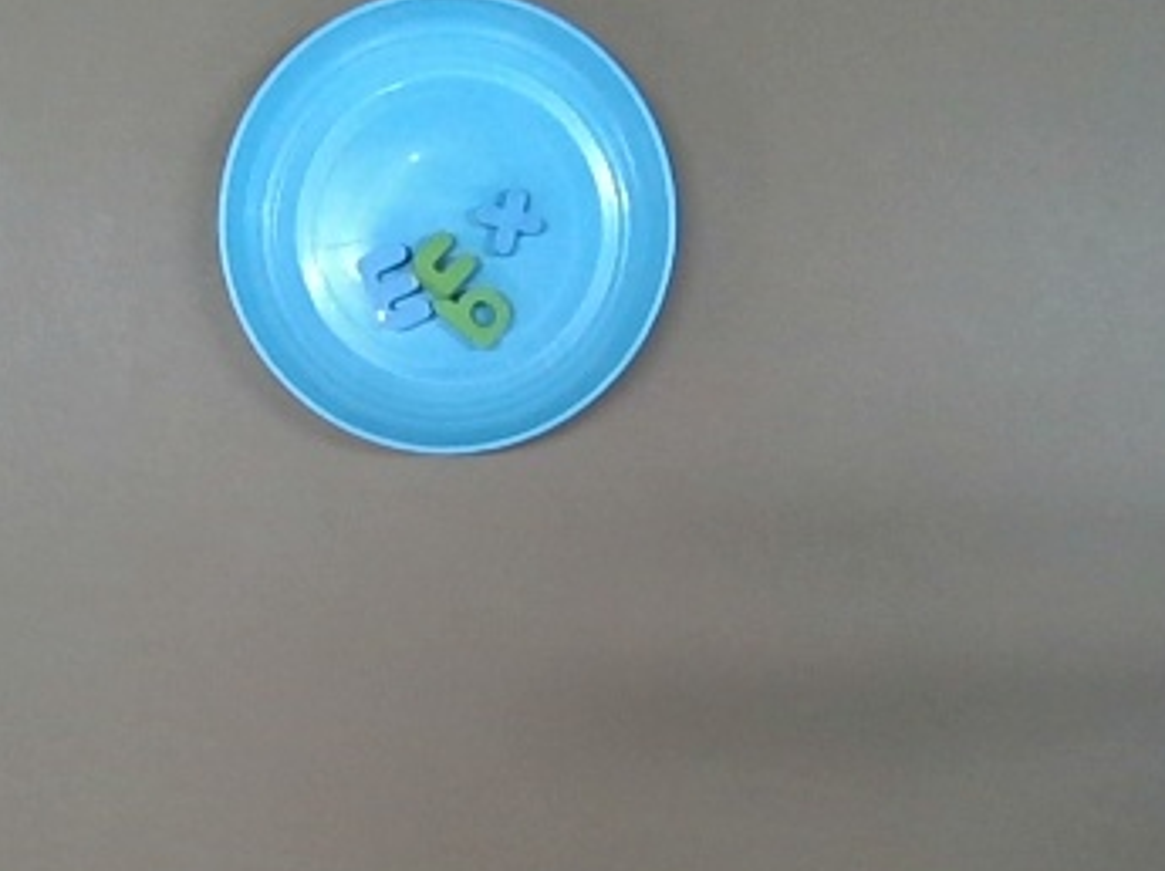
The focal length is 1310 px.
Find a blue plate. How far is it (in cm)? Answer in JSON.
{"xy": [444, 177], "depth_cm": 58.7}
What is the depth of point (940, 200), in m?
0.59
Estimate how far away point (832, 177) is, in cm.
59.0
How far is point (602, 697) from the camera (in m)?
0.62
